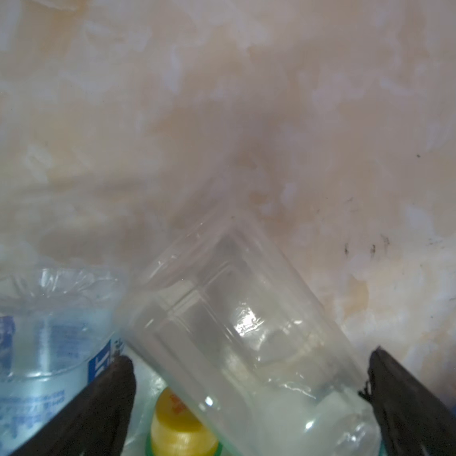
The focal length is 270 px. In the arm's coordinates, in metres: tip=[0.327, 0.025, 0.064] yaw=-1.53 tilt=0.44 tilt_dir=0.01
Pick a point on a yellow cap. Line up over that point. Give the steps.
Yellow cap: at (183, 427)
Going straight down, the gripper lands at: (246, 309)
Gap right in the picture ≈ -0.030 m
Gap up in the picture ≈ -0.043 m
Picture right, in the arm's axes = (cos(yaw), sin(yaw)) = (cos(-1.53), sin(-1.53)) = (0.041, -0.999)
Picture up, in the arm's axes = (-sin(yaw), cos(yaw)) = (0.999, 0.041)
Move = gap right × picture right + gap up × picture up = -0.030 × (0.041, -0.999) + (-0.043) × (0.999, 0.041) = (-0.044, 0.028) m
Target = tip + move = (0.327, 0.025) + (-0.044, 0.028) = (0.283, 0.053) m
Length of the move = √((-0.044)² + 0.028²) = 0.052 m
Lined up to begin with (within 0.02 m)? 0.052 ≥ 0.02, so no
